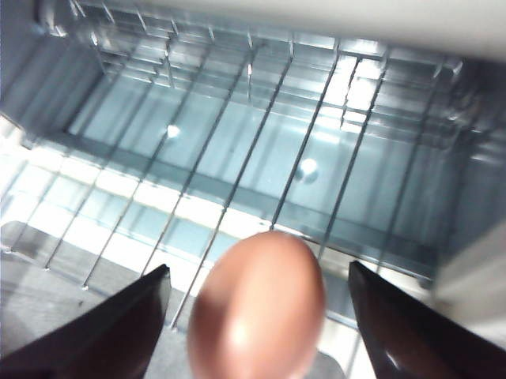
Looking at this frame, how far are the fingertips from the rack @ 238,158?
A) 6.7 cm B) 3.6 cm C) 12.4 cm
C) 12.4 cm
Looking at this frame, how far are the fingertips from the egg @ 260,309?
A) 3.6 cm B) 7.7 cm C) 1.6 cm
C) 1.6 cm
